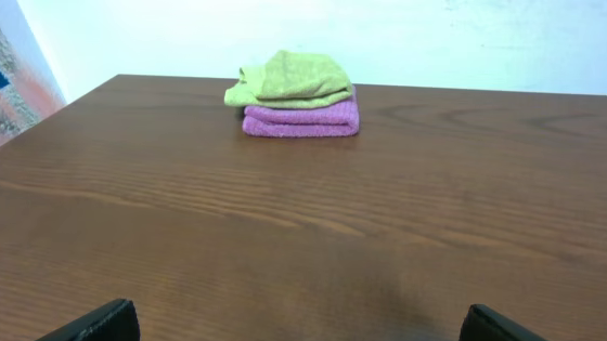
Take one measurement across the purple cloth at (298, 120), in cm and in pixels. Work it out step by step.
Physical size ≈ 15.3 cm
Endpoints: (243, 127), (358, 114)
Size in pixels = √((358 − 243)² + (127 − 114)²) = 116 px
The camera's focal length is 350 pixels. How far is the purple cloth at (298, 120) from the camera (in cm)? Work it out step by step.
Depth = focal length × physical size ÷ size in pixels = 350 × 15.3 ÷ 116 = 46.2 cm
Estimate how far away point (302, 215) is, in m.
0.35
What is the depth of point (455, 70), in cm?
58.1
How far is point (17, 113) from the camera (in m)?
0.76
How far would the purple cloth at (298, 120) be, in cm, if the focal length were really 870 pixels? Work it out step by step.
Depth = focal length × physical size ÷ size in pixels = 870 × 15.3 ÷ 116 = 114.8 cm
